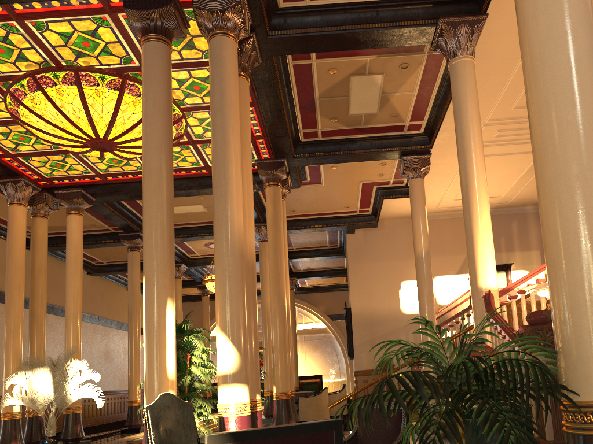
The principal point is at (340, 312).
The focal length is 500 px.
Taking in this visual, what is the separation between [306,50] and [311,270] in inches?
632

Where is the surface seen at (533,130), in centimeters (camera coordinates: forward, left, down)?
(247, -95, -89)

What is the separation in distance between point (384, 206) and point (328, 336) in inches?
509

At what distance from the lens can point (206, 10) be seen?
6.03m

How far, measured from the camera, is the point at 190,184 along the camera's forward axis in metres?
12.1

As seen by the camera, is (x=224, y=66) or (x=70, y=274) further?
(x=70, y=274)

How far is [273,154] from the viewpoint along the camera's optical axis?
35.1ft

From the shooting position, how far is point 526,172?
13.7 metres

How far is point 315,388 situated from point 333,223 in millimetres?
10662

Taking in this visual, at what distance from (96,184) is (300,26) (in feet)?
24.1

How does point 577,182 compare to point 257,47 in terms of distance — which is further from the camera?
point 257,47

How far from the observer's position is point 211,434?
2.03m

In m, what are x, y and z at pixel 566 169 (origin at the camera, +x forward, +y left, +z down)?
(2.30, -1.04, -0.65)

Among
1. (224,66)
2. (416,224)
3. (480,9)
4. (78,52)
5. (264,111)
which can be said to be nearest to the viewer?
(224,66)

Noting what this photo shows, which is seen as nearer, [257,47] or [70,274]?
[257,47]

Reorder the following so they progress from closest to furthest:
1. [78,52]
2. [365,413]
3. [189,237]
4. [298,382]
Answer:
[365,413] < [78,52] < [189,237] < [298,382]

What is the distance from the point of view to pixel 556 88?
92.4 inches

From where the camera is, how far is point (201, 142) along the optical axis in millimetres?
10388

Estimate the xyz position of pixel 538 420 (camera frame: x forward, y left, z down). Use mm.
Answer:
(4730, -1919, 1026)

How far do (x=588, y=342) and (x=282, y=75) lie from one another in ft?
24.9

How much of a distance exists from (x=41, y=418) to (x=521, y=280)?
10.4 m

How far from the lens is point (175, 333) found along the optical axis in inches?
228

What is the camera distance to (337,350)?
27.4 m
